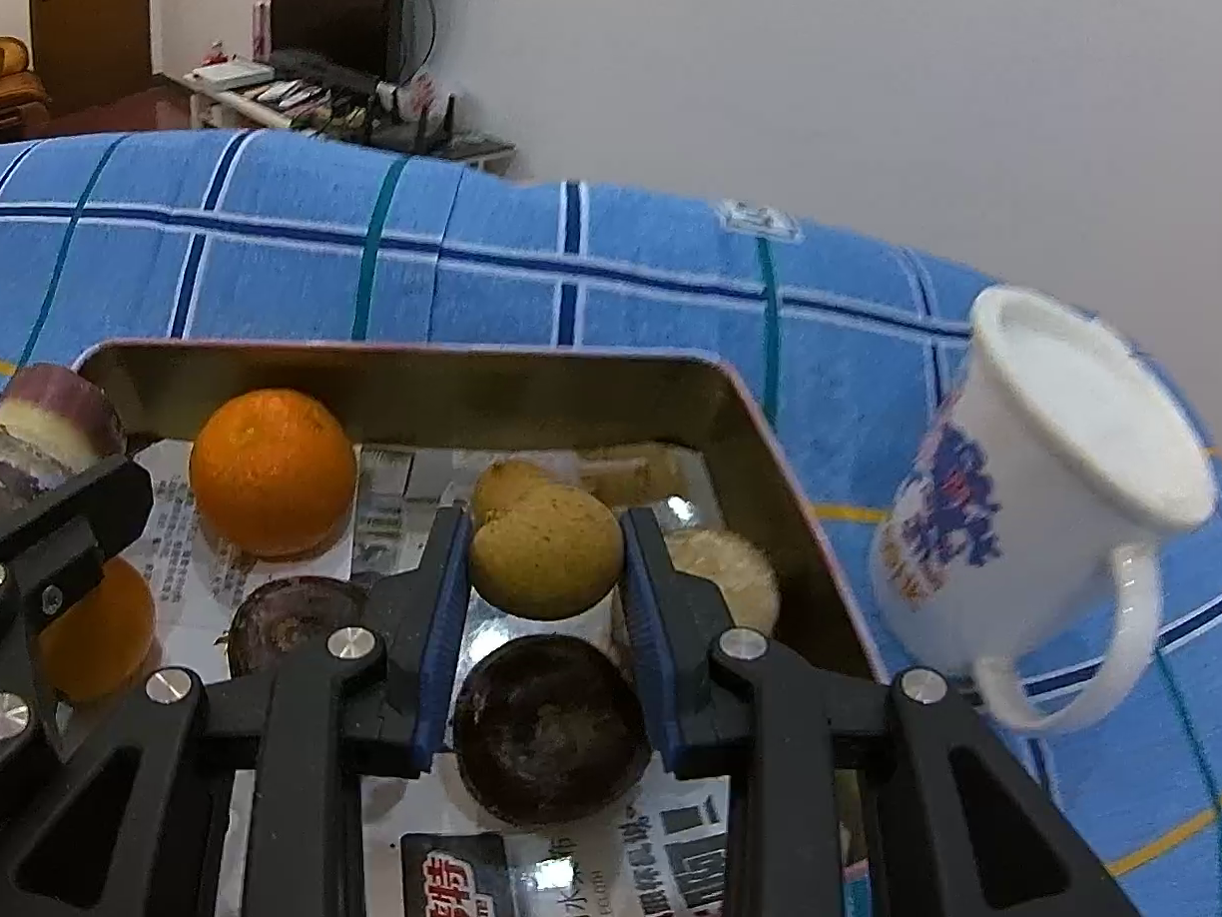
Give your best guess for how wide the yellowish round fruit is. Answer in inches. 1.1 inches
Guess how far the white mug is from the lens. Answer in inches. 4.0 inches
